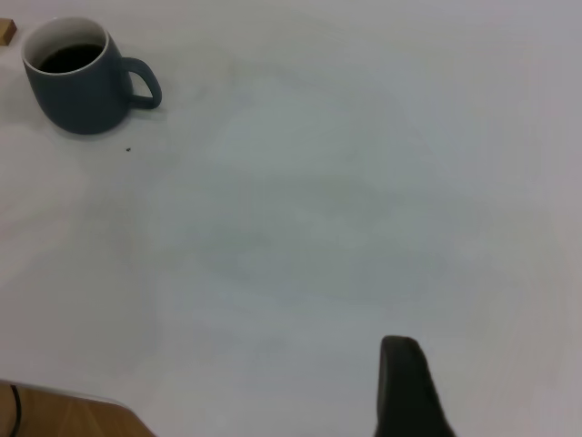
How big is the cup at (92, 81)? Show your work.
True size ≈ 11.7 cm
Edges: (63, 18), (113, 125)
Size in the image = √((113 − 63)² + (125 − 18)²) = 118 px
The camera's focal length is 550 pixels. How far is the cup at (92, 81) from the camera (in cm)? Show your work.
Distance from the camera = focal length × true size ÷ size in the image = 550 × 11.7 ÷ 118 = 54.5 cm
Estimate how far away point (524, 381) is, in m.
0.469
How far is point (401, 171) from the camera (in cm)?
57.6
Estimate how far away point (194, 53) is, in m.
0.655
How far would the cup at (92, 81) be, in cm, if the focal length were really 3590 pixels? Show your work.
Distance from the camera = focal length × true size ÷ size in the image = 3590 × 11.7 ÷ 118 = 356.0 cm
